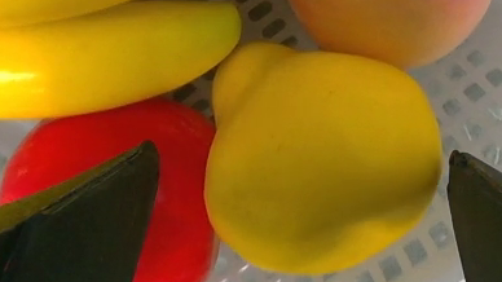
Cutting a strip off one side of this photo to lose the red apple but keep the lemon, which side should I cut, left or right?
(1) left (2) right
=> 1
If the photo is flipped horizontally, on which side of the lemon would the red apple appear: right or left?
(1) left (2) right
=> 2
